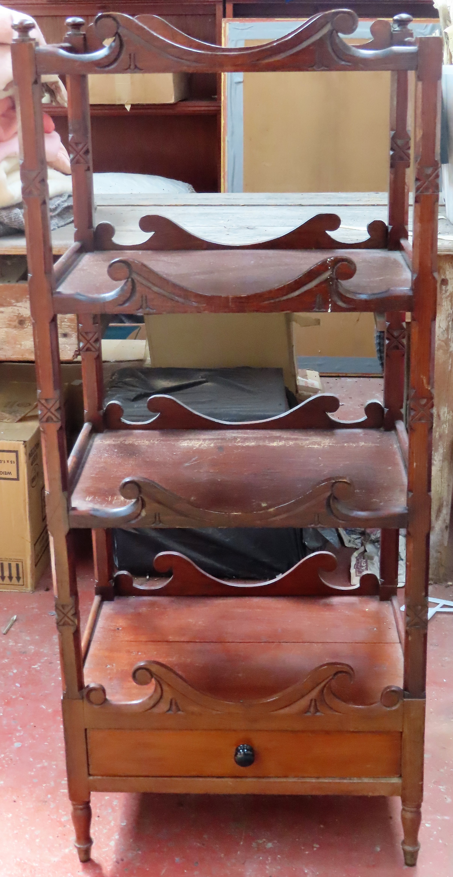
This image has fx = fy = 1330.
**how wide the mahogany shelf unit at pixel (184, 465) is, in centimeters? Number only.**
67

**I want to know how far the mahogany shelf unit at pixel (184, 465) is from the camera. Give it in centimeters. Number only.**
244

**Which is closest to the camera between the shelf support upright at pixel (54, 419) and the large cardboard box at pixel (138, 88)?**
shelf support upright

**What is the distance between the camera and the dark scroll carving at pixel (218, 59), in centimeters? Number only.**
202

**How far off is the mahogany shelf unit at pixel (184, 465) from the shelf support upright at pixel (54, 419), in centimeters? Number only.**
33

